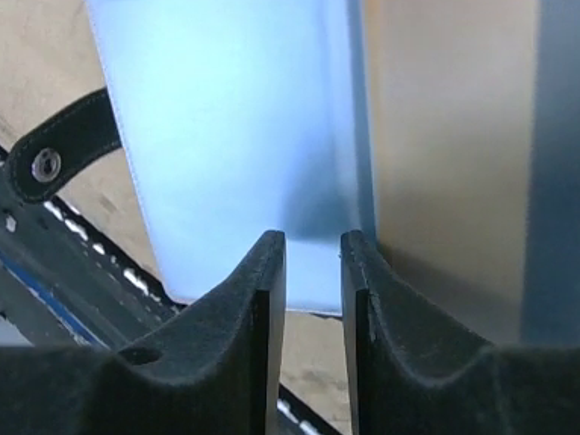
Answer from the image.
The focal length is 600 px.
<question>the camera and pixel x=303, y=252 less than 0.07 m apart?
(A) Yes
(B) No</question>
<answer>(B) No</answer>
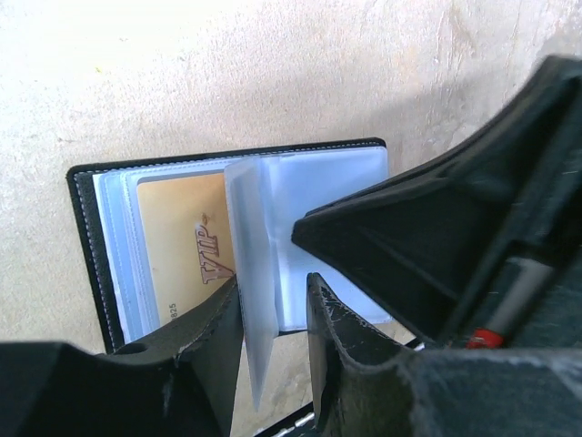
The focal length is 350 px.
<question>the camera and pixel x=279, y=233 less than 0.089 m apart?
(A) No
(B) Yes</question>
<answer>(A) No</answer>
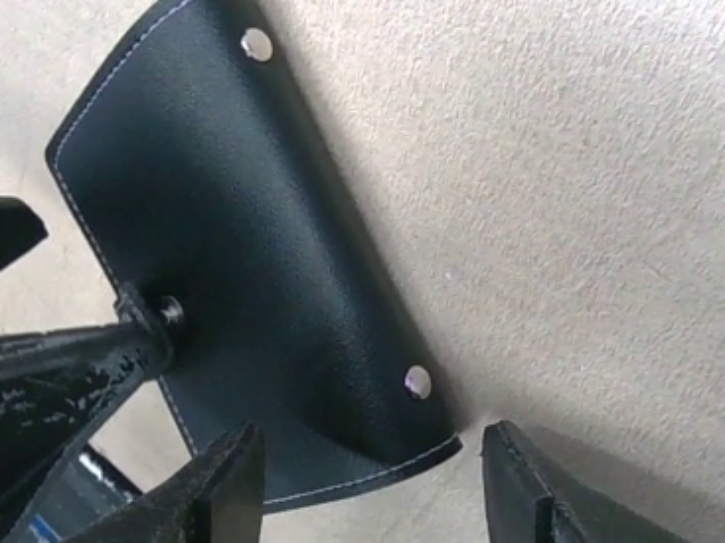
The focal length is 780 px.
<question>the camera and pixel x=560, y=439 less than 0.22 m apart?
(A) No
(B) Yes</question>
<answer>(B) Yes</answer>
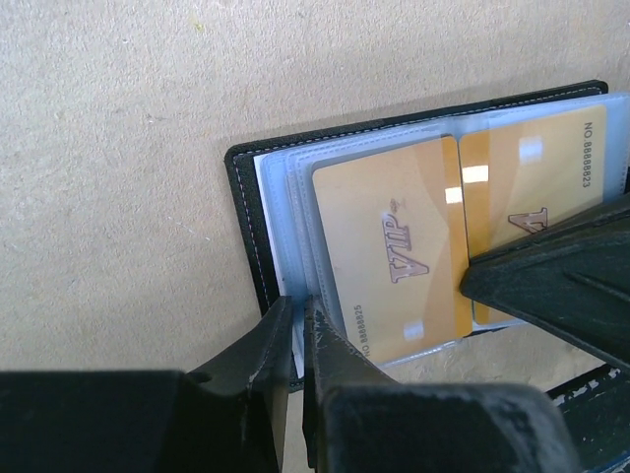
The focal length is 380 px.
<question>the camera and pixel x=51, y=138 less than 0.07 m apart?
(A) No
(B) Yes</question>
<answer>(A) No</answer>
